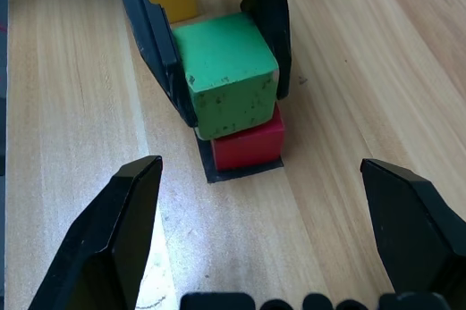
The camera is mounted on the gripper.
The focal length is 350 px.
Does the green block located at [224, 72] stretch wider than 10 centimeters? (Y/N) N
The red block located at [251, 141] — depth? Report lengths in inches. About 7.9 inches
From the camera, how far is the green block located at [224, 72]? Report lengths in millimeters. About 162 millimeters
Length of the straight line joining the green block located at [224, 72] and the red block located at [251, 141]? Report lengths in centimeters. About 5.3 centimeters
